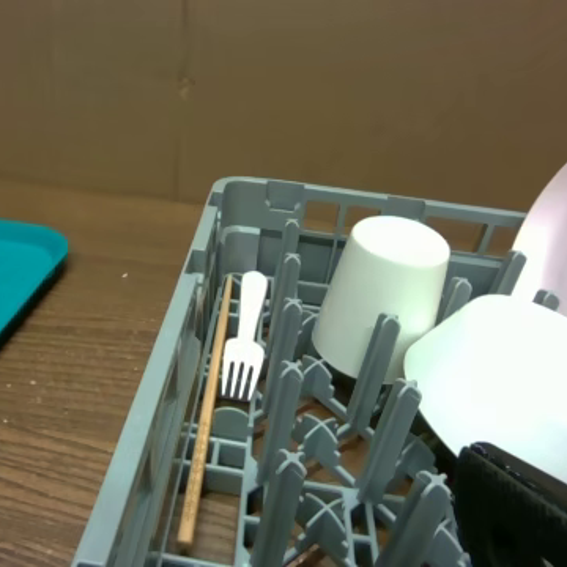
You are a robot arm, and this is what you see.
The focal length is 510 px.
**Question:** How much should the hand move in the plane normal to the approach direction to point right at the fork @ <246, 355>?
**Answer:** Right 1.9cm and down 10.4cm.

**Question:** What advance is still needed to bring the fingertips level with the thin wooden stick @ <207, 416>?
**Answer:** 16.3cm.

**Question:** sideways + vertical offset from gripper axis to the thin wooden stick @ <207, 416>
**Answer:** Left 0.5cm and down 12.1cm.

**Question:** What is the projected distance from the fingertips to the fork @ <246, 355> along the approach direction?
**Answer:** 20.1cm.

